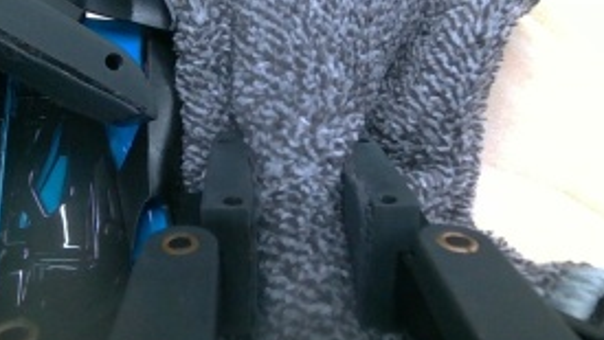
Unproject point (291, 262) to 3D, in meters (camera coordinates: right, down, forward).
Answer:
(-0.002, 0.015, 0.077)

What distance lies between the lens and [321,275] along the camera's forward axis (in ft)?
0.252

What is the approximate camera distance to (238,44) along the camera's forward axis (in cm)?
8.5

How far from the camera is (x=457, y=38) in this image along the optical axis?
0.293 feet

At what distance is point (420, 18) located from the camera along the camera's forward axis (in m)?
0.092

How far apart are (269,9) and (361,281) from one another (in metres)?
0.048

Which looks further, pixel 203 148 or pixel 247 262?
pixel 203 148

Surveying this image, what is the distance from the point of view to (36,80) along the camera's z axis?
0.266 feet

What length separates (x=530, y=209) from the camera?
0.129m

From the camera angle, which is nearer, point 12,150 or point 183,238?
point 183,238

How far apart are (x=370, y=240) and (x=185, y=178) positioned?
0.038 metres

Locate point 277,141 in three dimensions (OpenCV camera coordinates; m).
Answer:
(-0.004, -0.005, 0.080)

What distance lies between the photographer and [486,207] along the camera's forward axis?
12.8 cm

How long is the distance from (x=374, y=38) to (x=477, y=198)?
0.062 meters

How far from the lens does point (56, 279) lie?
7.3cm

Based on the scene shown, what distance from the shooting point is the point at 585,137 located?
0.135m

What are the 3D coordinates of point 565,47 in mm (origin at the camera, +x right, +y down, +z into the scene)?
(74, -35, 142)

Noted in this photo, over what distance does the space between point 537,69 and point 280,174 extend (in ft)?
0.315

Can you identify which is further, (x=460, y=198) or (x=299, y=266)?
(x=460, y=198)

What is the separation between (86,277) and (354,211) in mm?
44
